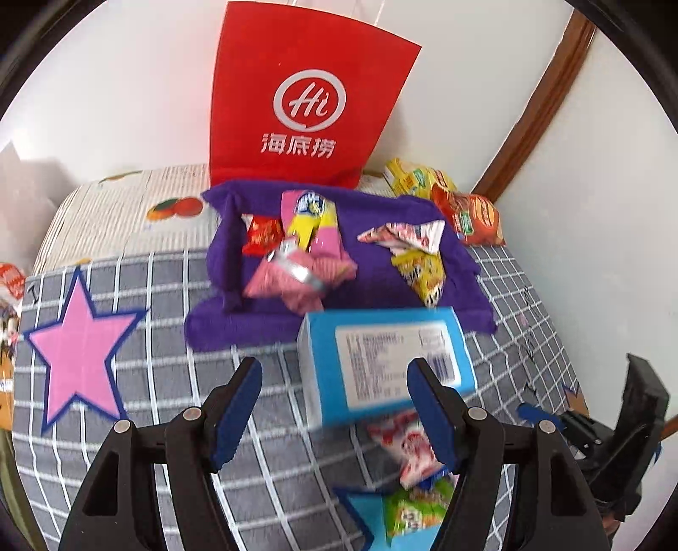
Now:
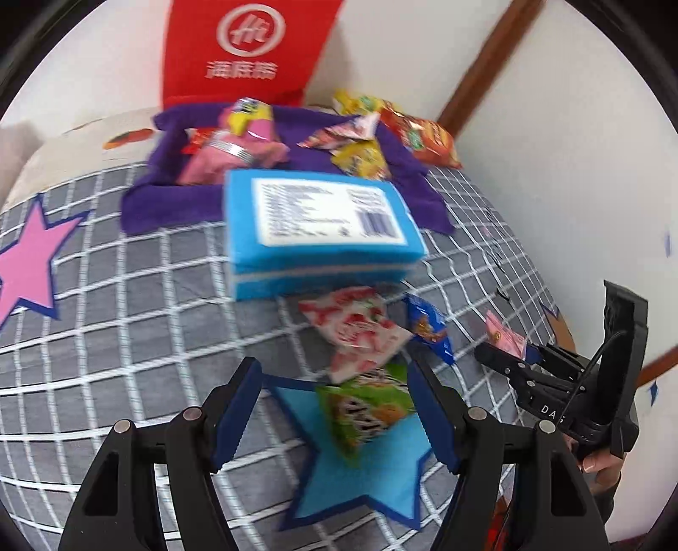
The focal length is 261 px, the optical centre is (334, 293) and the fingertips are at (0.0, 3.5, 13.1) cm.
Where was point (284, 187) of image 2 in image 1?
[363, 337]
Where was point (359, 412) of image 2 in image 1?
[412, 518]
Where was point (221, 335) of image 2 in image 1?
[299, 458]
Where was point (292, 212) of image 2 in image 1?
[372, 369]
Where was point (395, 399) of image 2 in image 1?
[438, 511]
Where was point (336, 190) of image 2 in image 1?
[407, 334]
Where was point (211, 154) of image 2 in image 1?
[278, 273]
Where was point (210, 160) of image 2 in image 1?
[277, 280]
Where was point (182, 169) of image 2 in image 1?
[246, 281]
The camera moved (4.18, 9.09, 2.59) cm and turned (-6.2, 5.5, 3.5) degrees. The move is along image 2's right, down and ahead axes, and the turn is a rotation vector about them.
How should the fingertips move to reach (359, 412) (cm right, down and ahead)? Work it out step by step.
Same point in image 1: (412, 518)
Lens distortion: too large to triangulate
Depth ≈ 13.6 cm
Right of the camera ≈ 1.4 cm
Down from the camera ≈ 6.7 cm
From the fingertips = (right, down, depth) − fingertips = (1.4, 6.7, 13.6) − (0.0, 3.5, 13.1) = (1.4, 3.2, 0.5) cm
If I closed now, would that point be between the fingertips? no
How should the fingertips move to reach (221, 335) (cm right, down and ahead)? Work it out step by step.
Same point in image 1: (299, 458)
Lens distortion: too large to triangulate
Depth ≈ 17.0 cm
Right of the camera ≈ -8.0 cm
Down from the camera ≈ 3.0 cm
From the fingertips = (right, down, depth) − fingertips = (-8.0, 3.0, 17.0) − (0.0, 3.5, 13.1) = (-8.0, -0.5, 3.9) cm
If I closed now, would that point be between the fingertips? no
